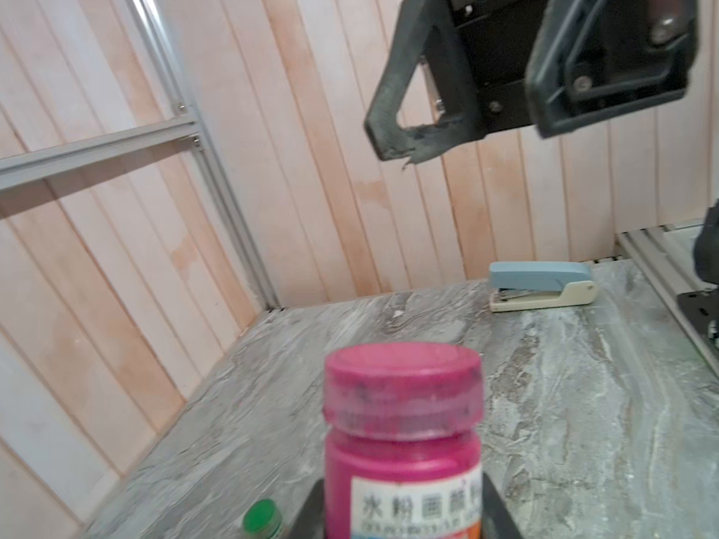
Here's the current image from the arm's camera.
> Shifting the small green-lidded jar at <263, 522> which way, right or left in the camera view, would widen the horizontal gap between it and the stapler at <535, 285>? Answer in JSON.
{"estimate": "left"}
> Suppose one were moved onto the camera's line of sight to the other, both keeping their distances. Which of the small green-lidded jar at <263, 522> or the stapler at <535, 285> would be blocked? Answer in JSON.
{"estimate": "the stapler"}
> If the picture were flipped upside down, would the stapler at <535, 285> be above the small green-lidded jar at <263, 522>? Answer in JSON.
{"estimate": "no"}
